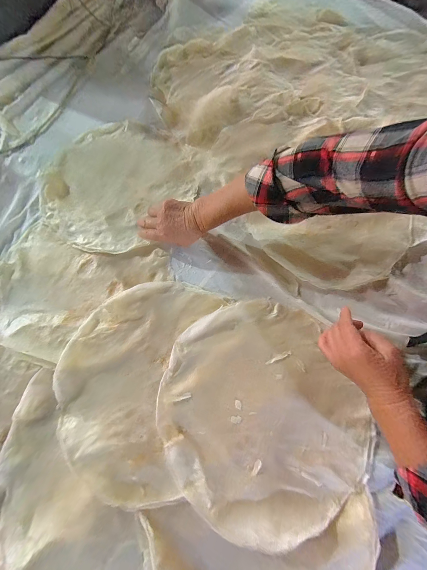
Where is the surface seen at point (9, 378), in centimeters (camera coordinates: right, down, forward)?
(-36.1, 16.6, 38.2)

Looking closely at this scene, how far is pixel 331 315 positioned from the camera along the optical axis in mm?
411

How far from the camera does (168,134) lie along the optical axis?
51.5cm

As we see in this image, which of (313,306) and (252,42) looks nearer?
(313,306)

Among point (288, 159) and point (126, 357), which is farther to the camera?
point (126, 357)

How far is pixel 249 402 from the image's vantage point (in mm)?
368

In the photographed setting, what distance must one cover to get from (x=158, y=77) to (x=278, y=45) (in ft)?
1.17

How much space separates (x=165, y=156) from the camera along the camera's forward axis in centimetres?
50.8

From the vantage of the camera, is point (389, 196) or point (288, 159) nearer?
point (389, 196)

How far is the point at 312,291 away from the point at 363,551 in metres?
0.37

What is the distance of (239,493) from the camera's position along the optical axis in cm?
31.7

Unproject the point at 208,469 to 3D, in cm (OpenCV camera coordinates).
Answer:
(-0.7, 28.0, 32.8)

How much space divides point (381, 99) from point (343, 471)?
2.625 ft

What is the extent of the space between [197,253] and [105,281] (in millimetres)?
190

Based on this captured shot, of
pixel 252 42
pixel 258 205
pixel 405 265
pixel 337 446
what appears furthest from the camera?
pixel 252 42

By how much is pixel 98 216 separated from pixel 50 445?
16.81 inches

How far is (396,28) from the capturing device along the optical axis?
0.62 metres

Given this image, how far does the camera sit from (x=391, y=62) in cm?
58.8

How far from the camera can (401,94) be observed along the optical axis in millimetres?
545

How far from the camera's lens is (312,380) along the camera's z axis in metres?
0.38

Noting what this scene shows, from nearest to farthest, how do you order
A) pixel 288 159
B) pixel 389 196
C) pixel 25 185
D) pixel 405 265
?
pixel 389 196 → pixel 288 159 → pixel 405 265 → pixel 25 185

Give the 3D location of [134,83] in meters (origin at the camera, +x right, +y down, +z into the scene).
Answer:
(-0.202, -0.517, 0.554)

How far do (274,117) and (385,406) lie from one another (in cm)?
61.2
